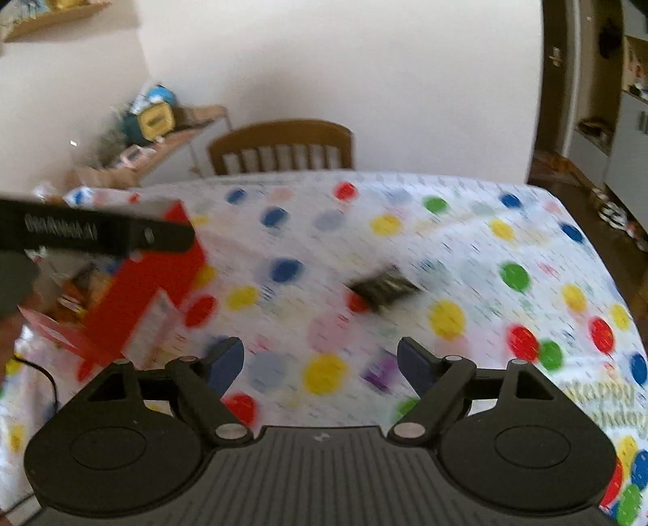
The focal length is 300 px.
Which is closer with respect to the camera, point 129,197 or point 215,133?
point 129,197

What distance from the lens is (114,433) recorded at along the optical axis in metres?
0.046

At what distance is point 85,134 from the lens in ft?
2.231

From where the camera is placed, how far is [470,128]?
970mm

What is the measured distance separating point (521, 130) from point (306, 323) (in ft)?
3.847

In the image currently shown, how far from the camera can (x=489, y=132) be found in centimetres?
95.7

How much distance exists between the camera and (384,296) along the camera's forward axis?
306 mm

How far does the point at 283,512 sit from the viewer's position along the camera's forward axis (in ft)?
0.116

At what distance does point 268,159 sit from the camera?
2.944 ft

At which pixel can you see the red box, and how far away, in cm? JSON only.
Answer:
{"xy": [150, 291], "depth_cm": 30.5}

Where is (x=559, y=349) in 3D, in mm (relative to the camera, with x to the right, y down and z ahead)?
(253, 84, 240)

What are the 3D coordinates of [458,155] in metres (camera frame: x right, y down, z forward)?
(0.549, -0.460, 1.058)

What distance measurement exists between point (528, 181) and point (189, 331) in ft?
8.153

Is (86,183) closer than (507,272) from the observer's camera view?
No

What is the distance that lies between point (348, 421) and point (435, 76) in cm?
110.7

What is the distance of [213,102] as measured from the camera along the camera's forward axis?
107.8 cm

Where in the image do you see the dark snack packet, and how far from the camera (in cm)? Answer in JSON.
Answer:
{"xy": [383, 287], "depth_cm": 30.8}

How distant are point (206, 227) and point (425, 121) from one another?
923 millimetres

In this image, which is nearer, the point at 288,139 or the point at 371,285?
the point at 371,285
